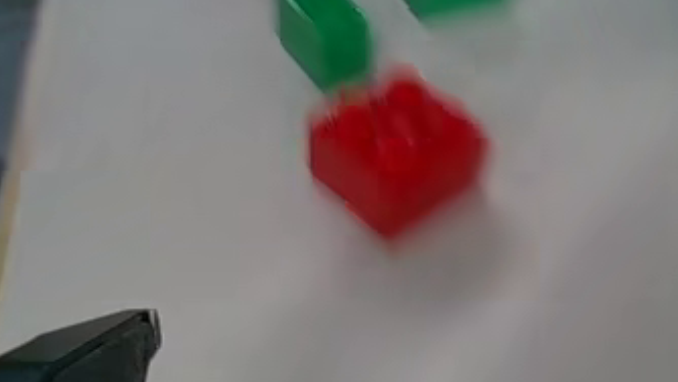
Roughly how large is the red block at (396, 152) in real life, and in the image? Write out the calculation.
Physical size ≈ 3.7 cm
Edges: (339, 95), (447, 203)
Size in pixels = √((447 − 339)² + (203 − 95)²) = 153 px
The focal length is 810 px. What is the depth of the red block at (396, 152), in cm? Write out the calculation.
Depth = focal length × physical size ÷ size in pixels = 810 × 3.7 ÷ 153 = 19.6 cm
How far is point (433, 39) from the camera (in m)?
0.257
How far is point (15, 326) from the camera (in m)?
0.183
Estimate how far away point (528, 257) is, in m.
0.199
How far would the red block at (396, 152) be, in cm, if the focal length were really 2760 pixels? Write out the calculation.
Depth = focal length × physical size ÷ size in pixels = 2760 × 3.7 ÷ 153 = 66.7 cm
